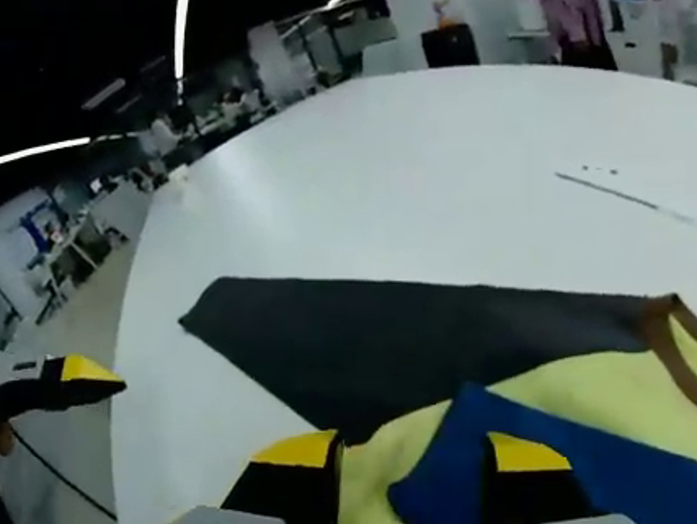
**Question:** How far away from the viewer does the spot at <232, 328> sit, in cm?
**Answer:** approximately 33.7cm

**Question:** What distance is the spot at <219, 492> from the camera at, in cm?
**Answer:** approximately 19.6cm

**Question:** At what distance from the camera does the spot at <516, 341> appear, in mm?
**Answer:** approximately 195mm

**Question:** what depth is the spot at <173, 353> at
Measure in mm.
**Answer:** approximately 351mm

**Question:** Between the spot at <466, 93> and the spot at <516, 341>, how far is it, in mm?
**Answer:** approximately 700mm

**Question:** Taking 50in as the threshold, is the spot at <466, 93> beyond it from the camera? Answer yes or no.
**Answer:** no

